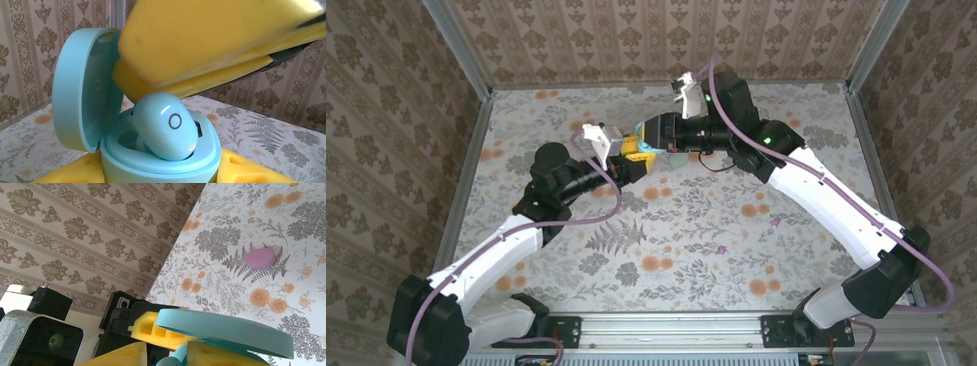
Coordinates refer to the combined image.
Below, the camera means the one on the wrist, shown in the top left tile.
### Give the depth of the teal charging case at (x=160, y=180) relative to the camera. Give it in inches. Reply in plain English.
The teal charging case at (x=160, y=180) is at a depth of 2.4in.

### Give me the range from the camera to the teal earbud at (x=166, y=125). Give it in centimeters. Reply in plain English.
The estimated depth of the teal earbud at (x=166, y=125) from the camera is 6.1cm.

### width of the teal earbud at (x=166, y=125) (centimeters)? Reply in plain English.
Edge to edge, the teal earbud at (x=166, y=125) spans 1.4cm.

